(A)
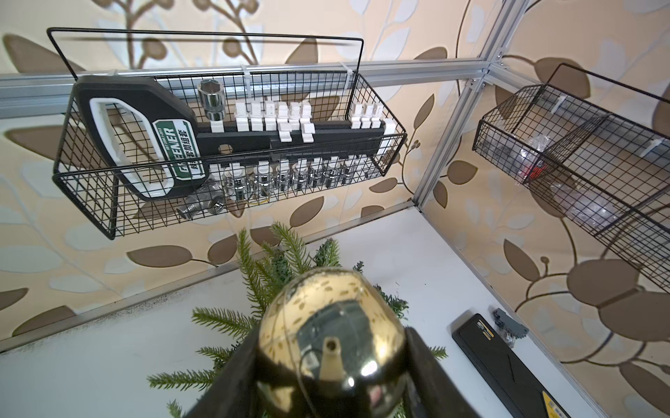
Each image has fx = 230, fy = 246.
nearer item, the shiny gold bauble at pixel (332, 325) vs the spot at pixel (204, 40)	The shiny gold bauble at pixel (332, 325)
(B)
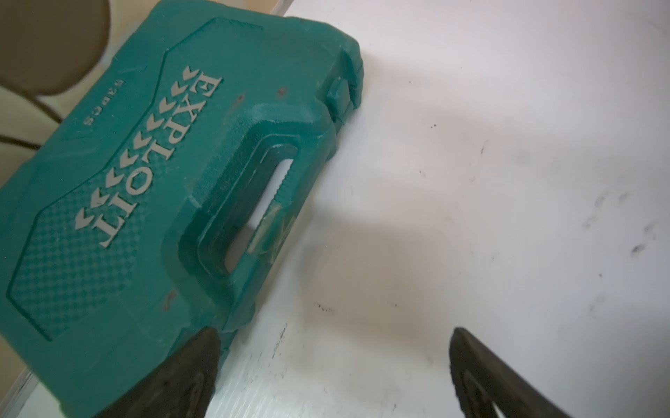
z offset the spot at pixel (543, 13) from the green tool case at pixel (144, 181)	5 centimetres
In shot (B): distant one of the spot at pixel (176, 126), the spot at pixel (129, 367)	The spot at pixel (176, 126)
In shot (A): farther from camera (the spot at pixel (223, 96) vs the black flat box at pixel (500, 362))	The black flat box at pixel (500, 362)
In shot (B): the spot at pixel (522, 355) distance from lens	13 centimetres
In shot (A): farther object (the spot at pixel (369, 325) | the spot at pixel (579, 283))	The spot at pixel (579, 283)
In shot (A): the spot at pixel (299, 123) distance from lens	27 centimetres
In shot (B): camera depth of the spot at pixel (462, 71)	19 centimetres
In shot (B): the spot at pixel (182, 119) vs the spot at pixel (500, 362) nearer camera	The spot at pixel (500, 362)
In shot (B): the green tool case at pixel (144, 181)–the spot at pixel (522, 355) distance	23 centimetres
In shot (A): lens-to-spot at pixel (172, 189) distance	27 centimetres
